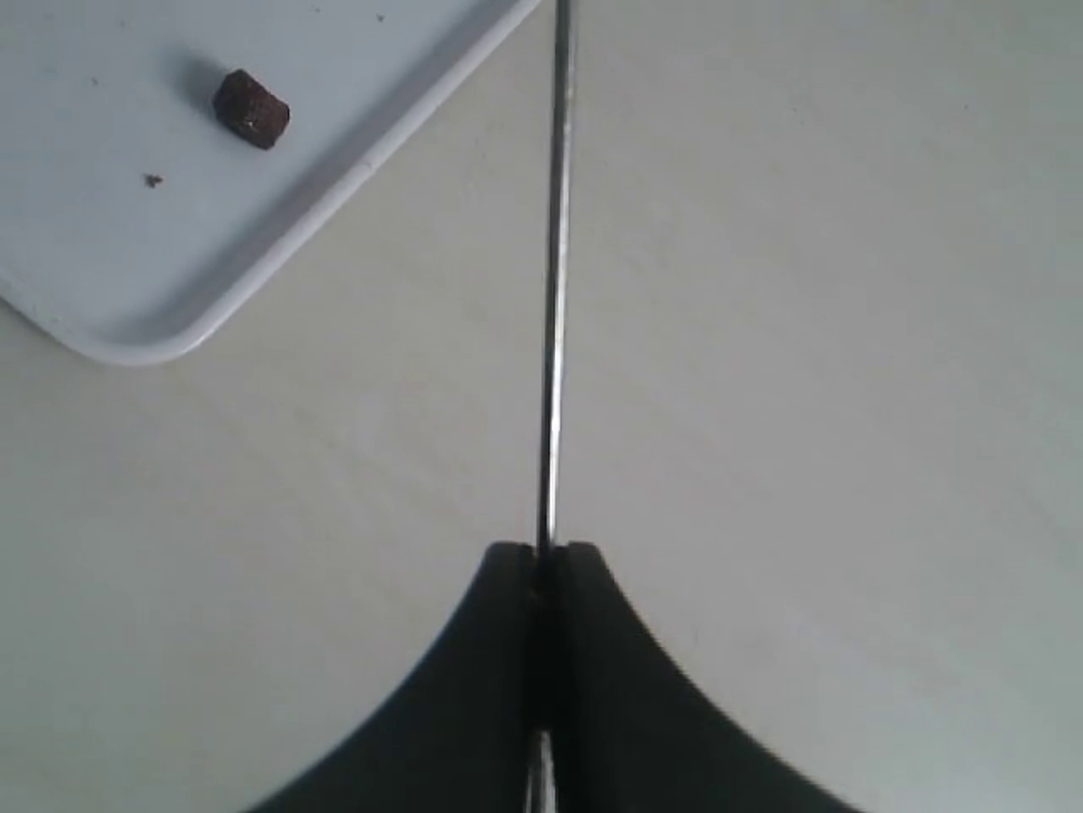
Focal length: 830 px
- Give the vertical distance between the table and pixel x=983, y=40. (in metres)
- It's 0.000 m up.
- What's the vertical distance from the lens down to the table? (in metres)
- It's 0.298 m up.
